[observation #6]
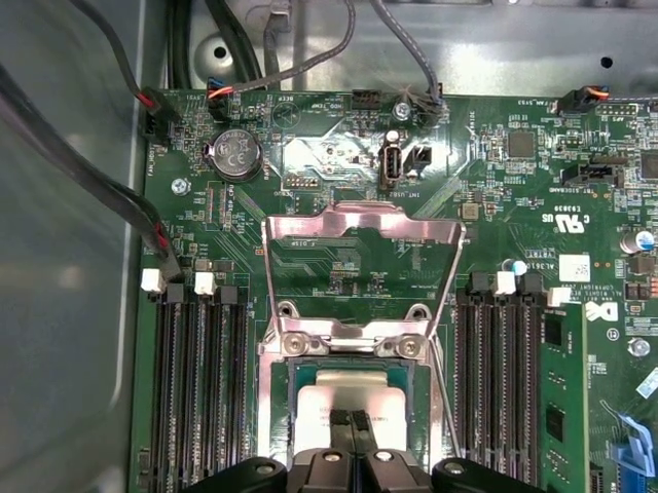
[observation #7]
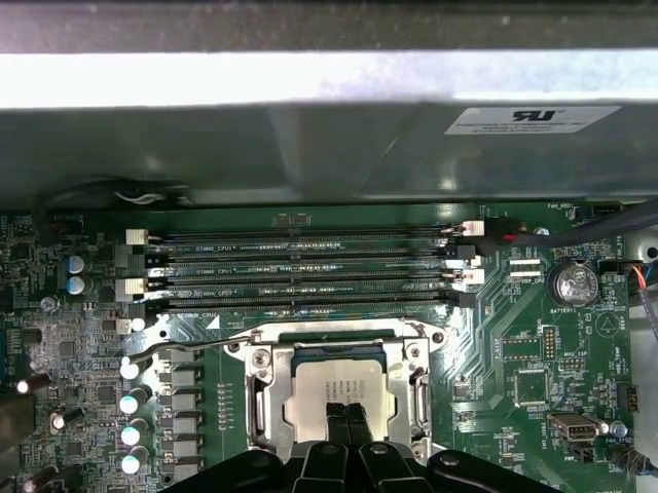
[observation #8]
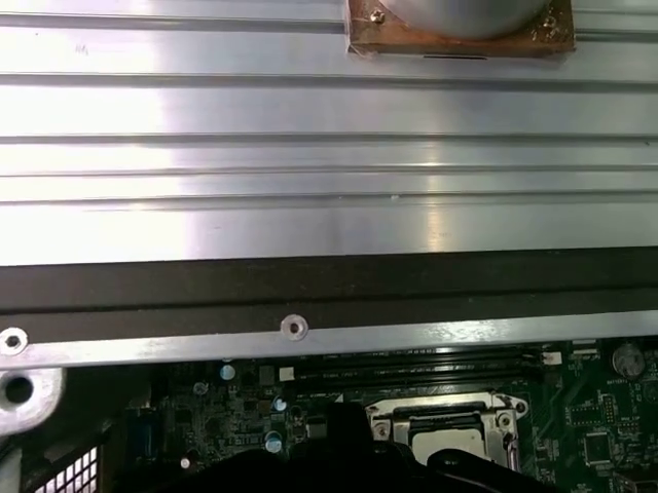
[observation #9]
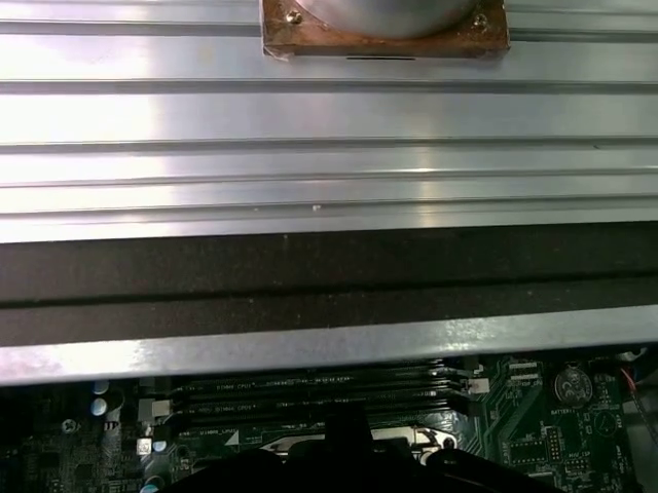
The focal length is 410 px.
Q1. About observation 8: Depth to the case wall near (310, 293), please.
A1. 8 centimetres.

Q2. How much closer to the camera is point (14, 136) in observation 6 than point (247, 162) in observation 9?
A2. 14 centimetres.

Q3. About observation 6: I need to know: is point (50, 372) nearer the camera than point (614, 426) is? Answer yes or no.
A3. Yes.

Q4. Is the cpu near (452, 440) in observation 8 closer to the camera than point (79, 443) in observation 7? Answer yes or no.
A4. No.

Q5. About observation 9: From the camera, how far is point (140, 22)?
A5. 25 centimetres.

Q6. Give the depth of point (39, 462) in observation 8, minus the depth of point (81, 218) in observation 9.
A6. -13 centimetres.

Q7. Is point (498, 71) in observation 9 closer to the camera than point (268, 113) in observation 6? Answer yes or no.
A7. No.

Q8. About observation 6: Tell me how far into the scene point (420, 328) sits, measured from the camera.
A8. 17 centimetres.

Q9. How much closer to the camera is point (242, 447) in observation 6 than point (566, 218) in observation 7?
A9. 3 centimetres.

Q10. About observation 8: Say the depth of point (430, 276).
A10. 8 centimetres.

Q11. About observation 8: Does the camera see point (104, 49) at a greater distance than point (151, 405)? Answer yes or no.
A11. Yes.

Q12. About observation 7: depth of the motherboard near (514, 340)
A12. 19 centimetres.

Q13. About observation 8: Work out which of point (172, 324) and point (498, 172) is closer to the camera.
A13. Point (172, 324).

